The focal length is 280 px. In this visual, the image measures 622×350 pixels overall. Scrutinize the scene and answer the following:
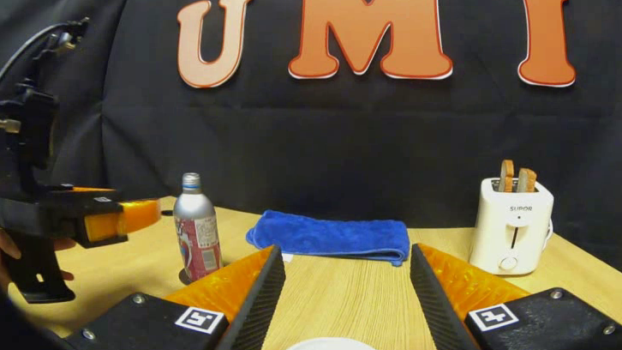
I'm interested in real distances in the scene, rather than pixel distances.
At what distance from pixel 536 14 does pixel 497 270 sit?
23.21 inches

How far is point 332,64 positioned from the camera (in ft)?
1.79

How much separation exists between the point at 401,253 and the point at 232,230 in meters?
0.38

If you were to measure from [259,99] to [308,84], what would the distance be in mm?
131

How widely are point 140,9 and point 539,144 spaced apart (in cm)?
135.0

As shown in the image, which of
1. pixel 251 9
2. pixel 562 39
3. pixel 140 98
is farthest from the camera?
pixel 140 98

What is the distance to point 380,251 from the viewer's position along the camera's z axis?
486mm

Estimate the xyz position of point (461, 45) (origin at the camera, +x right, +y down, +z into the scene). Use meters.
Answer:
(0.306, -0.292, 0.436)

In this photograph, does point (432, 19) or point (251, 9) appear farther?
point (251, 9)

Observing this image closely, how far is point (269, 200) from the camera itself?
70.8 centimetres

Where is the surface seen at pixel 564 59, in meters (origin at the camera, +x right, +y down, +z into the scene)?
(0.539, -0.251, 0.344)

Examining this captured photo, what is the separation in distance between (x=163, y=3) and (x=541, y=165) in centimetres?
123.1

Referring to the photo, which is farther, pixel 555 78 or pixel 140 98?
pixel 140 98

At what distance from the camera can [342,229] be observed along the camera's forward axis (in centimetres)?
58.6

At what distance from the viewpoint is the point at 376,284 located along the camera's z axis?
40.5cm

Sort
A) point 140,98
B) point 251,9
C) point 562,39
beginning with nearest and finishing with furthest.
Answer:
point 562,39
point 251,9
point 140,98

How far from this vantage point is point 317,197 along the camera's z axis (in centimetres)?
66.0

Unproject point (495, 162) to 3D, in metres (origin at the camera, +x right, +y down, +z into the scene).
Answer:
(0.392, -0.015, 0.492)

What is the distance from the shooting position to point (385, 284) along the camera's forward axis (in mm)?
401

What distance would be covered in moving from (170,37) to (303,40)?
46.2 cm

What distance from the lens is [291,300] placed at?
1.217ft

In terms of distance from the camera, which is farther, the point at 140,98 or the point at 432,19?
the point at 140,98

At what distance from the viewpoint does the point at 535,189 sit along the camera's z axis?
1.182 ft
